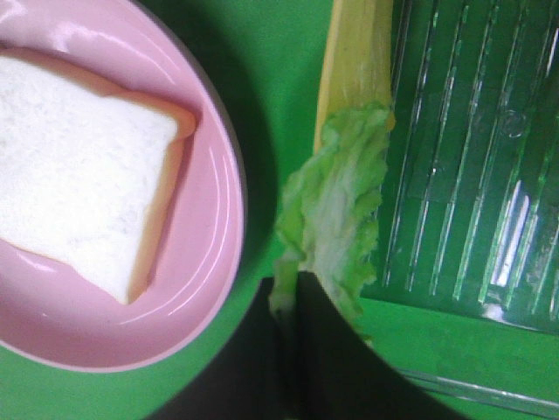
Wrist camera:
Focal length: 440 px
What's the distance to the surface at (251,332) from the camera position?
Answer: roughly 3.4 in
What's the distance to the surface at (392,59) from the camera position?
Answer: roughly 7.6 in
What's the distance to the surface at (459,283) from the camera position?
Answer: roughly 8.4 in
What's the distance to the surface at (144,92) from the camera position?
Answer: roughly 8.4 in
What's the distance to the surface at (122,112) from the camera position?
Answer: roughly 8.1 in
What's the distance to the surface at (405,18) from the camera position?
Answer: roughly 7.4 in
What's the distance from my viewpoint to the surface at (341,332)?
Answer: roughly 3.4 in
